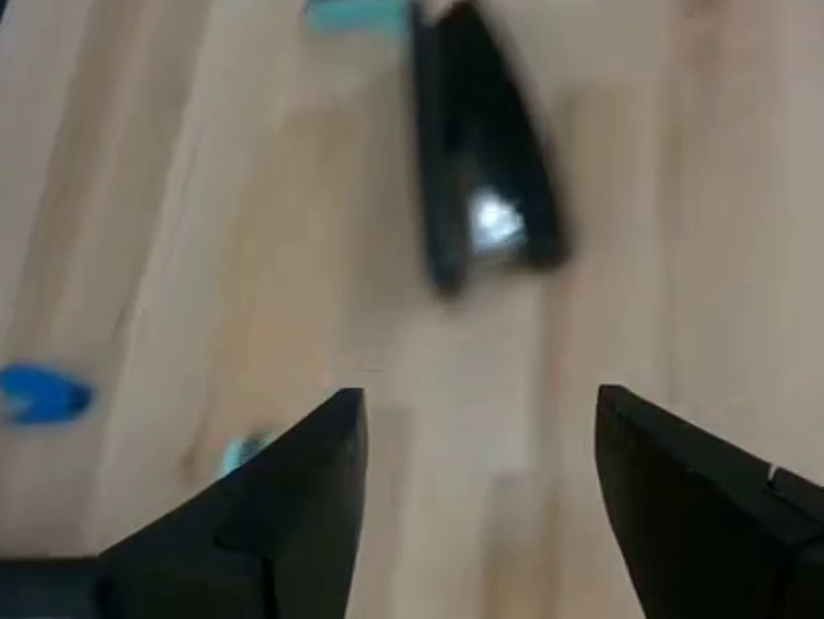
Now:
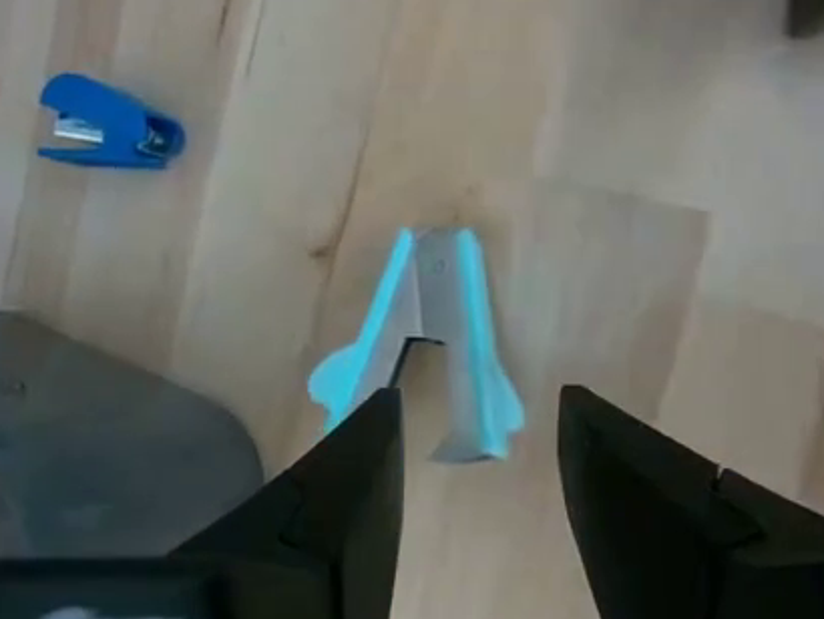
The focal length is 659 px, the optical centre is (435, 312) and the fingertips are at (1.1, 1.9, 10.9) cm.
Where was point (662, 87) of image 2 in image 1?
[379, 337]
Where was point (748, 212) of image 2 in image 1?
[435, 406]
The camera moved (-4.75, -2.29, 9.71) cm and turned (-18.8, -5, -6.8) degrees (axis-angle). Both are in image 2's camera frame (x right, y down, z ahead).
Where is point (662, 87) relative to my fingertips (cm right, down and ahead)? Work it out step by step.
Same point in image 1: (379, 337)
Lens distortion: small
Corrected for the turn = (379, 337) rotated by (18.8, 5, 6.8) degrees = (446, 112)
Parallax in x = 446 − 662 = -216 px
Pixels from centre = 446 − 435 = 11 px
Depth = (focal length × move right − pixels from centre × move ahead) / parallax = (659 × (-4.75) − 11 × 9.71) / (-216) = (-3130.25 − 106.81) / (-216) = -3237.06 / (-216) = 15.0 cm
Right of the camera = (x − centre x) × depth / focal length = (662 − 435) × 15.0 / 659 = 5.2 cm
Down from the camera = (y − centre y) × depth / focal length = (87 − 312) × 15.0 / 659 = -5.1 cm
From the fingertips = (right, down, depth) − fingertips = (5.2, -5.1, 15.0) − (1.1, 1.9, 10.9) = (4.1, -7.0, 4.1) cm
If I closed now, would that point be between the fingertips? no
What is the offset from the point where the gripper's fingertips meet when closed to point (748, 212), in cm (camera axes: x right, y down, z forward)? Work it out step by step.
Same point in image 1: (435, 406)
Lens distortion: small
Corrected for the turn = (435, 406) rotated by (18.8, 5, 6.8) degrees = (495, 191)
Parallax in x = 495 − 748 = -253 px
Pixels from centre = 495 − 435 = 60 px
Depth = (focal length × move right − pixels from centre × move ahead) / parallax = (659 × (-4.75) − 60 × 9.71) / (-253) = (-3130.25 − 582.6) / (-253) = -3712.85 / (-253) = 14.7 cm
Right of the camera = (x − centre x) × depth / focal length = (748 − 435) × 14.7 / 659 = 7.0 cm
Down from the camera = (y − centre y) × depth / focal length = (212 − 312) × 14.7 / 659 = -2.2 cm
From the fingertips = (right, down, depth) − fingertips = (7.0, -2.2, 14.7) − (1.1, 1.9, 10.9) = (5.9, -4.1, 3.8) cm
If I closed now, would that point be between the fingertips? no
